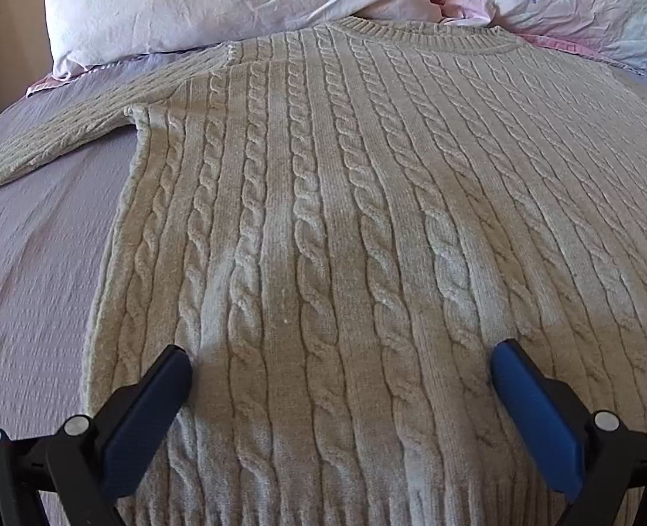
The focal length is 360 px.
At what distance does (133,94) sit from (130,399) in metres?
0.28

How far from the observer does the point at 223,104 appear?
217mm

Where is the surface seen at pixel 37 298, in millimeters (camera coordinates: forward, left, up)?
(133, 138, -18)

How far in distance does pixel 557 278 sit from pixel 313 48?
0.27m

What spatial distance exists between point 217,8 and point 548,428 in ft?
1.36

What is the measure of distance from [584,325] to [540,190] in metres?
0.08

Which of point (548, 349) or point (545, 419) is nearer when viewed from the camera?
point (545, 419)

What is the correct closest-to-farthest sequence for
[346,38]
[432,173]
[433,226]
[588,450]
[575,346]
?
[588,450], [575,346], [433,226], [432,173], [346,38]

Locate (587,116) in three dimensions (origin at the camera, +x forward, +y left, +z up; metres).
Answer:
(0.206, -0.203, 0.112)

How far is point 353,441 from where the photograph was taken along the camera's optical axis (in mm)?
92

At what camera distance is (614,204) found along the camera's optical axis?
0.477 ft

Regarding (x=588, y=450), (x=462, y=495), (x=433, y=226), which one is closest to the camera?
(x=588, y=450)

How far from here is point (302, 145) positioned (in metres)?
0.18

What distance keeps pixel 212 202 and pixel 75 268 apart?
0.250 feet

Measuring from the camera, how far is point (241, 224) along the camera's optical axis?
0.14m

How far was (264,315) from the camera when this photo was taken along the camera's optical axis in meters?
0.12

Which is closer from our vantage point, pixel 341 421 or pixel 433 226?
pixel 341 421

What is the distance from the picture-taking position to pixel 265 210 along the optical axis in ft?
0.49

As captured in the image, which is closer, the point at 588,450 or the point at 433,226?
the point at 588,450

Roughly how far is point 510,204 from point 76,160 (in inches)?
10.78

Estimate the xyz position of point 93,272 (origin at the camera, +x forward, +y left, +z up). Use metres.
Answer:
(0.141, 0.106, -0.005)

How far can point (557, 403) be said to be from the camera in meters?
0.07

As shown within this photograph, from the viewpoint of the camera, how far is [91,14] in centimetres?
27.8
